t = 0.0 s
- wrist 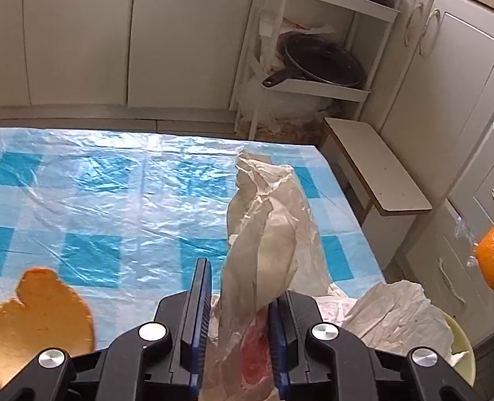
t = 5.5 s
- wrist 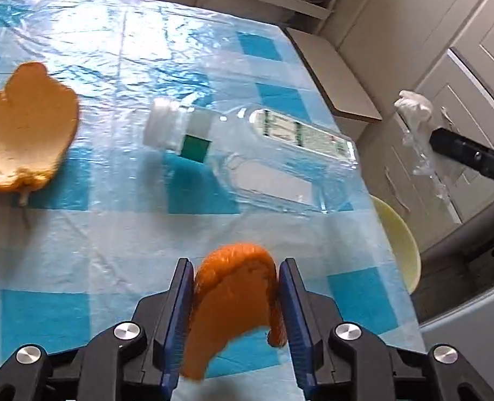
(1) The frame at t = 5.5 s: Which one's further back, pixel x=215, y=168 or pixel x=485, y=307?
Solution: Pixel x=485, y=307
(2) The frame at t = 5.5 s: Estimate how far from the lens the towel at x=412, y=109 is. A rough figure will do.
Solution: 204 mm
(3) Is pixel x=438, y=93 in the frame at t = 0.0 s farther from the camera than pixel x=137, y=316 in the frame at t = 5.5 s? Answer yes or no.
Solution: Yes
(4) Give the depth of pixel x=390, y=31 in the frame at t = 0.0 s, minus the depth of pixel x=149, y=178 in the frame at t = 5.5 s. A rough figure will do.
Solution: 584 mm
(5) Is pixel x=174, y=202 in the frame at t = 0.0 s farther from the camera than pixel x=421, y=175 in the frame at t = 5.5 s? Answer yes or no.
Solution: No
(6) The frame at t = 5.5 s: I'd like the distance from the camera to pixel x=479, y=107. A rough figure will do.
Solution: 546 mm
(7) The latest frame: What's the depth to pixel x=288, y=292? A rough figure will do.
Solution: 104 mm
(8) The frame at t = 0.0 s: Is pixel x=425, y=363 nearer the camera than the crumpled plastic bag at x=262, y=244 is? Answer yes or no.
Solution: Yes
